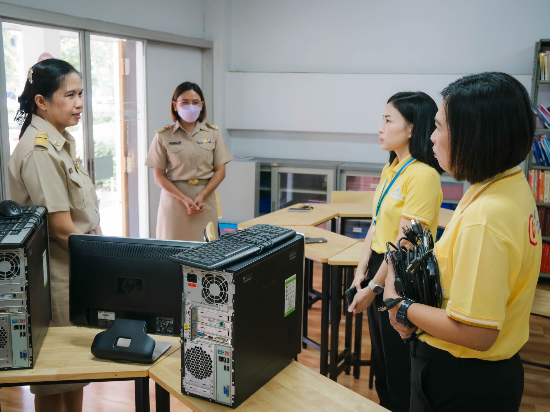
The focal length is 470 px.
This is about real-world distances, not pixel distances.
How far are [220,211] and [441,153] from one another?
9.63 feet

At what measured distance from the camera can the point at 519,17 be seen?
4.52 m

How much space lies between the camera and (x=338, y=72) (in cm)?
503

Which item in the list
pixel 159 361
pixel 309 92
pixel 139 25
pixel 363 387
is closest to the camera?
pixel 159 361

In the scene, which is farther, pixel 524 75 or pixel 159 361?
pixel 524 75

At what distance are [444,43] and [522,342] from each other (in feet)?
13.9

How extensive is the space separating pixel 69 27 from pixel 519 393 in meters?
3.50

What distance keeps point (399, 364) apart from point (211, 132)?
7.24 ft

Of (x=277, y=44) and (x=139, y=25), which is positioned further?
(x=277, y=44)

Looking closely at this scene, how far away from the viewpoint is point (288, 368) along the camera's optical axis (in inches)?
57.3

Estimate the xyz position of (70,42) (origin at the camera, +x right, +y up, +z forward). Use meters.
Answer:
(-1.52, 1.22, 3.50)

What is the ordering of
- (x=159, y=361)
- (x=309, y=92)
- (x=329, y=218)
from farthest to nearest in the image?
(x=309, y=92) → (x=329, y=218) → (x=159, y=361)

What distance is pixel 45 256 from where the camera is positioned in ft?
5.24

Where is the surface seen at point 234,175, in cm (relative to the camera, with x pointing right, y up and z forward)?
(-44, 33, 508)

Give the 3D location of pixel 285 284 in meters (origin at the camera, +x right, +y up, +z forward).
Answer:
(0.03, -0.23, 1.39)

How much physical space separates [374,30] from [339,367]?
3.59 meters

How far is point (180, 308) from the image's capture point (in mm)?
1439

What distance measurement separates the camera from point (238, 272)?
115cm

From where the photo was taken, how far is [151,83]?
175 inches

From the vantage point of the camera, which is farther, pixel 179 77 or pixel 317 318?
pixel 179 77

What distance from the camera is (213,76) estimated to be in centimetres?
529

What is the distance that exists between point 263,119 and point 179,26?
4.24ft

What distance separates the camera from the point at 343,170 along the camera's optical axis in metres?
4.83
